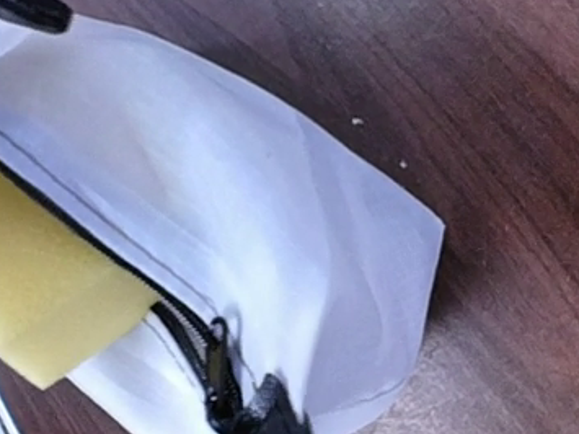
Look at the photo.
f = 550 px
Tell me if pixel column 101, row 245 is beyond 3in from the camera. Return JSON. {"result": true}
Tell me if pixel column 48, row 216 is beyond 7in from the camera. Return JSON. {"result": false}
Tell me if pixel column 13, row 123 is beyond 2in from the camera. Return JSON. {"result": true}
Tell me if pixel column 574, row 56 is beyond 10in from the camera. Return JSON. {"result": false}
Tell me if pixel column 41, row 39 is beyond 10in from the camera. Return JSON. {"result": false}
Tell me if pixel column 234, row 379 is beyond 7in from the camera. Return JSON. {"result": false}
